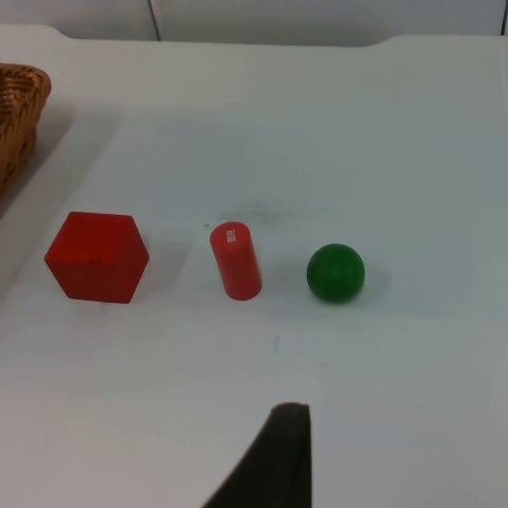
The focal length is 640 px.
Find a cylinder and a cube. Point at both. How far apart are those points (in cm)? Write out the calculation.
Cylinder: at (236, 260), depth ≈ 45.6 cm
Cube: at (98, 258), depth ≈ 45.8 cm
Gap in the image plane ≈ 9.7 cm
Depth gap = 45.8 - 45.6 = 0.2 cm
Total distance = √(gap in the image plane² + depth gap²) = √(9.7² + 0.2²) = 9.7 cm
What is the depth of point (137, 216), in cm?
55.3
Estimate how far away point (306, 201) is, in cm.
55.9
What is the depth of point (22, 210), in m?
0.56
